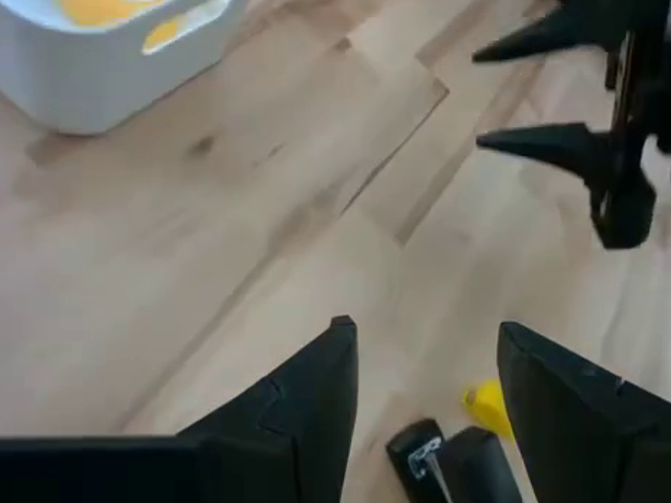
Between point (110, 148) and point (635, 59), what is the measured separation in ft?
0.898

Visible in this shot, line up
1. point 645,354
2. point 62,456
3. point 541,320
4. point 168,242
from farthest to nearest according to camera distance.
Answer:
1. point 645,354
2. point 541,320
3. point 168,242
4. point 62,456

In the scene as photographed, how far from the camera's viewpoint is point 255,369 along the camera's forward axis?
0.239 m

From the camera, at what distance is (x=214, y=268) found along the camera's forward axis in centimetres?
25.0

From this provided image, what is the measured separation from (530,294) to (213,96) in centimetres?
25.6

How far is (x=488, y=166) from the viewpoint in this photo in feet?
1.212

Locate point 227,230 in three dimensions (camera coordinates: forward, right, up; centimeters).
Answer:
(26.0, -5.7, 1.1)

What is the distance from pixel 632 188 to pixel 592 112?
0.882ft

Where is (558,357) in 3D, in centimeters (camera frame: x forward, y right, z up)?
(8.1, 4.1, -1.9)

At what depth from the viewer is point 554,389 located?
2.91 inches

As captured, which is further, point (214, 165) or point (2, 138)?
point (214, 165)

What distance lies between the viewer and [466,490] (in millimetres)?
208

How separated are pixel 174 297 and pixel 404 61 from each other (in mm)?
260

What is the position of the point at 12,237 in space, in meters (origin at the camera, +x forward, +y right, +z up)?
(0.219, -0.139, 0.006)

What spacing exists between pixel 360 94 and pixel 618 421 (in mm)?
314

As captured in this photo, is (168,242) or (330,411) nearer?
(330,411)

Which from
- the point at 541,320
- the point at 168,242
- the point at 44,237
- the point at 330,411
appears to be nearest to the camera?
the point at 330,411

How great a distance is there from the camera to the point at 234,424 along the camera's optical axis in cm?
6.3

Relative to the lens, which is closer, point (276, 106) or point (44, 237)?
point (44, 237)

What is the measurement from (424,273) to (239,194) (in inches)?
4.96

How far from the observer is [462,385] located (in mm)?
285

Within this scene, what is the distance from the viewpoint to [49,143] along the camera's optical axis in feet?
0.788

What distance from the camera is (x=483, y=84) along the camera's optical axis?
0.408 m
